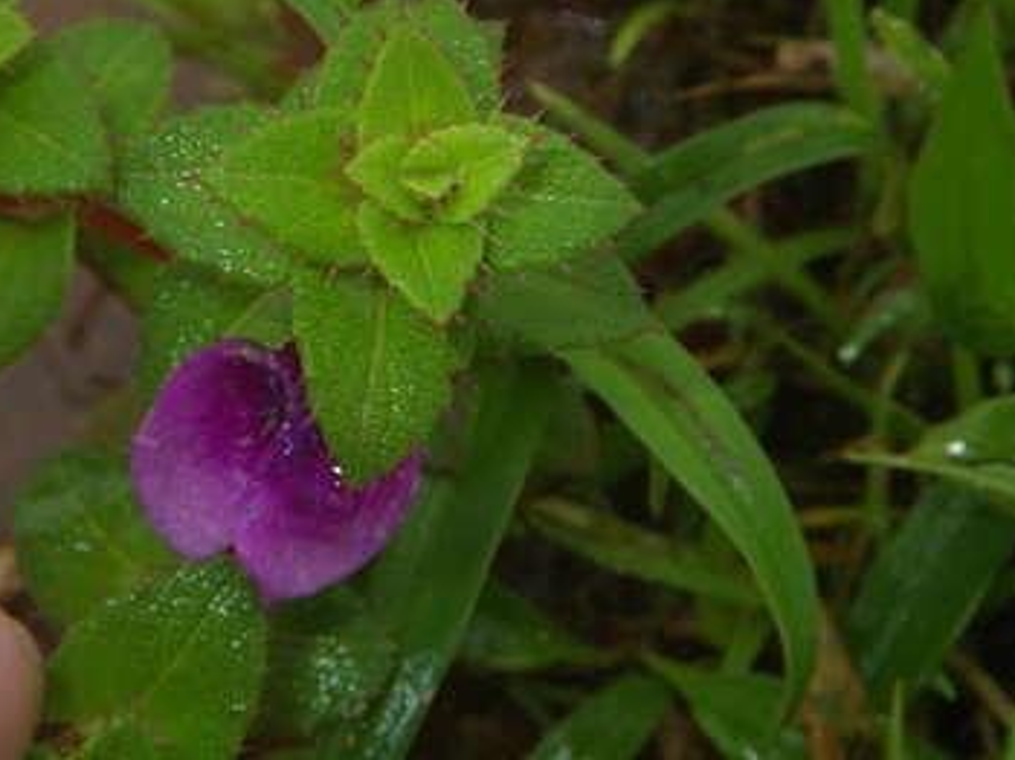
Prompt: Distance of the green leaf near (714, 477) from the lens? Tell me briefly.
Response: From the lens, the green leaf near (714, 477) is about 25.2 cm away.

